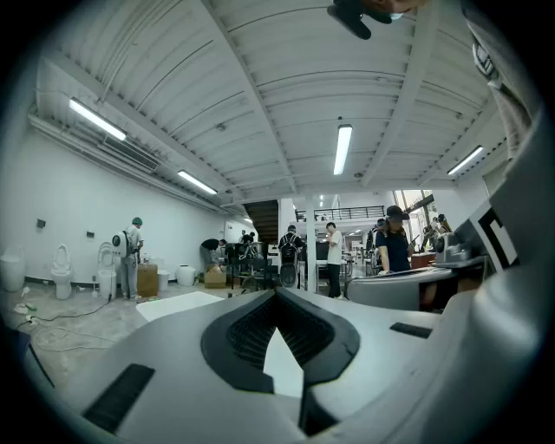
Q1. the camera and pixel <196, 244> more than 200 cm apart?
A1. Yes

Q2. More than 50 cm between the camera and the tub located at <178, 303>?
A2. Yes

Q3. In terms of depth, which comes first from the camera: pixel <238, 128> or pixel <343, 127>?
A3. Pixel <343, 127>

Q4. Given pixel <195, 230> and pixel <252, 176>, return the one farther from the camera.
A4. Pixel <195, 230>

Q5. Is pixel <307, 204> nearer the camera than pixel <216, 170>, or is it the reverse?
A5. Pixel <216, 170>

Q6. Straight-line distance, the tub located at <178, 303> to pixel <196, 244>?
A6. Approx. 341 cm

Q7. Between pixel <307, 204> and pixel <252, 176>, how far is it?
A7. Approx. 163 cm

